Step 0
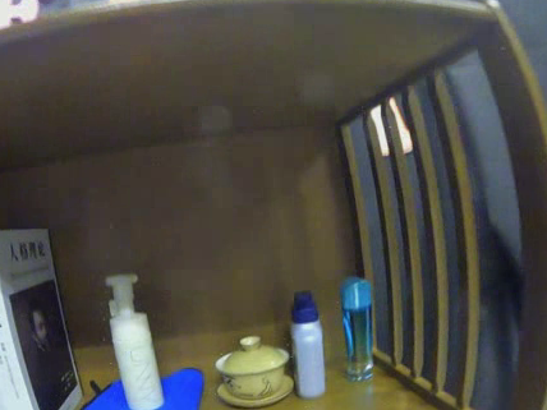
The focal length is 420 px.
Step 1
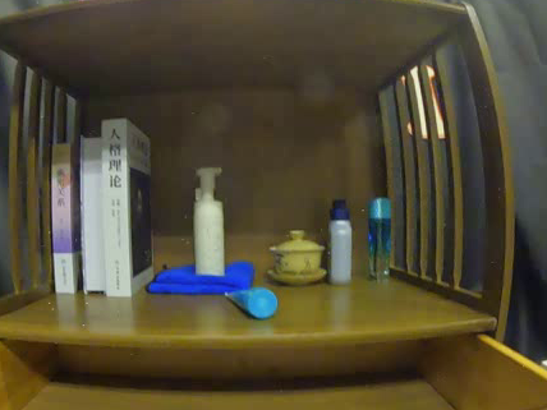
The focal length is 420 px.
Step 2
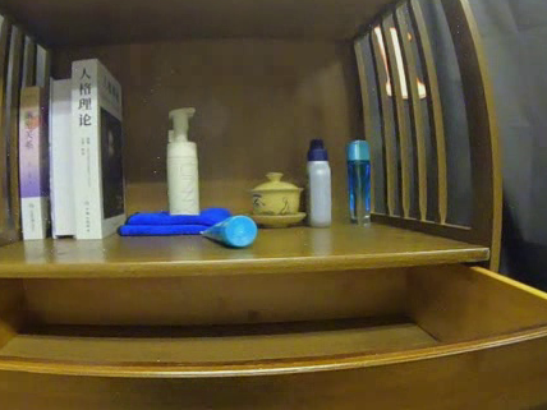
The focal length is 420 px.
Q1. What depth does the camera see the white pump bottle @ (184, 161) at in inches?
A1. 22.3

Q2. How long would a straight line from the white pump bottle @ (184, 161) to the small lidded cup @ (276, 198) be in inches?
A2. 5.5

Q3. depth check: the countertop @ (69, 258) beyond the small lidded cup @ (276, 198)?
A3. no

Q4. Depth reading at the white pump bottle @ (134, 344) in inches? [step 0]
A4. 15.7

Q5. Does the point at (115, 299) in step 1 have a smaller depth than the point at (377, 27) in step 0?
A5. no

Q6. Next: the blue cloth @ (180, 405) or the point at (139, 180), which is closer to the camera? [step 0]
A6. blue cloth @ (180, 405)

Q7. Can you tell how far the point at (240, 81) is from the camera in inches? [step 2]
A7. 27.1

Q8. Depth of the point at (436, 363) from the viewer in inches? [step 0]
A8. 14.5

